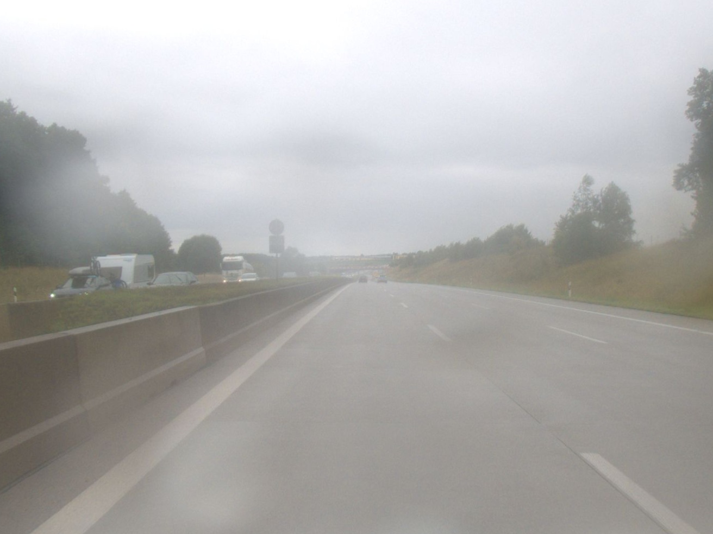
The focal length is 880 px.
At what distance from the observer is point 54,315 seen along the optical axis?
1552 centimetres

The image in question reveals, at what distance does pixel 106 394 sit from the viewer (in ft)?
28.4

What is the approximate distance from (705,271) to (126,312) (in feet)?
124

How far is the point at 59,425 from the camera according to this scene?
7.01m

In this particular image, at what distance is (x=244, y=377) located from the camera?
41.4 feet

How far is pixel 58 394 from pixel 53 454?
491 mm

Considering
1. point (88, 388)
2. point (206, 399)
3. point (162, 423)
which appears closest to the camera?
point (88, 388)

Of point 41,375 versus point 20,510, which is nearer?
point 20,510

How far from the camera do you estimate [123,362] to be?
30.6 ft

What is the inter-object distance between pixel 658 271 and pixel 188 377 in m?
46.0

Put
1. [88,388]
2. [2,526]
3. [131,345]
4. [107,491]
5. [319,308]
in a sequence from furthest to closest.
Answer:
[319,308] > [131,345] > [88,388] > [107,491] > [2,526]

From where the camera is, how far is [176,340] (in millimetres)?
11686

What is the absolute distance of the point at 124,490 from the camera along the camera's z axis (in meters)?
6.17

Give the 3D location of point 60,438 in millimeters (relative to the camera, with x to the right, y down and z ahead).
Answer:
(-2383, 1317, 7142)

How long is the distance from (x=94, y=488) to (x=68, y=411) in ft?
4.34

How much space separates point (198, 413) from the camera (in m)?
9.46

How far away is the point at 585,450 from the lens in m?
7.43

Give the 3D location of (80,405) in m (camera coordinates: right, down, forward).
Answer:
(-2.47, 1.18, 7.94)

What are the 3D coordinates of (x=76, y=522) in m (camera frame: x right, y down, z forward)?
(-1.71, 1.49, 5.43)

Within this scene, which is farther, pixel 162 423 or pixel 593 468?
pixel 162 423

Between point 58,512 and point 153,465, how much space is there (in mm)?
1256

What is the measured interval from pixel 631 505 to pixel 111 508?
347 centimetres

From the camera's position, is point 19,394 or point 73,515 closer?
point 73,515
